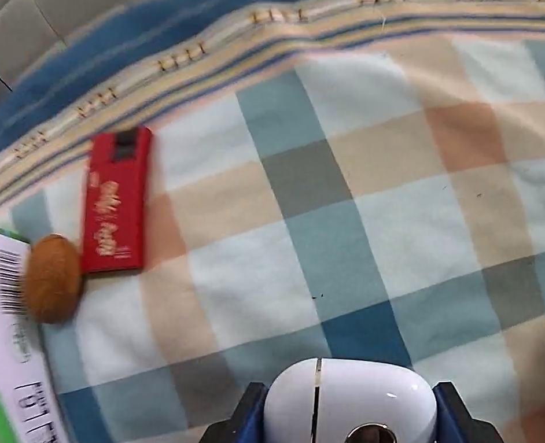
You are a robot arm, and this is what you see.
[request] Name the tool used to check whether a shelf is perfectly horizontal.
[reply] A spirit level
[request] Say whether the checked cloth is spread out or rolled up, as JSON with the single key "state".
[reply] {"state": "spread out"}
[request] Quick one: depth of the checked blanket at (404, 226)? Reply in plain English.
[reply] I'd say 14.2 cm.
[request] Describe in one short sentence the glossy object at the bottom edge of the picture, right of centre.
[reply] It is a shiny white rounded object with a thin gold-coloured line across it.
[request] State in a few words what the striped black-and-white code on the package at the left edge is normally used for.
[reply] Scanning to identify a product
